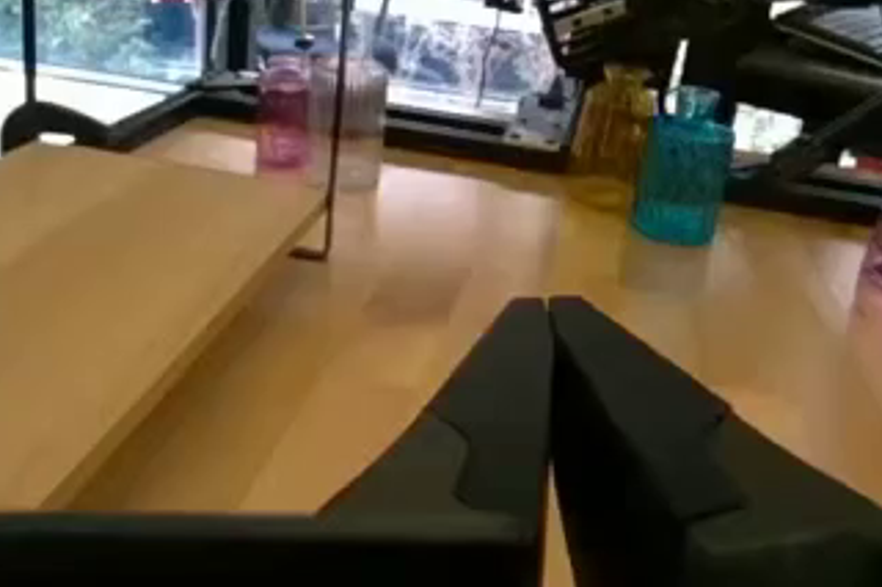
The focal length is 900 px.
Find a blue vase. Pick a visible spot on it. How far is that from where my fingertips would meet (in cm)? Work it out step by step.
Where the fingertips would meet: at (539, 333), depth ≈ 11.0 cm
Blue vase: at (684, 172), depth ≈ 62.8 cm
Forward = object depth − fingertip depth = 62.8 − 11.0 = 51.8 cm
Right of the fingertips ≈ 15.0 cm
Down from the fingertips ≈ -2.3 cm
Distance = √(forward² + right² + down²) = √(51.8² + 15.0² + (-2.3)²) = 54.0 cm
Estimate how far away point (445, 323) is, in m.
0.496
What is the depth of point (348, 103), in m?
0.629
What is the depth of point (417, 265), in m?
0.560
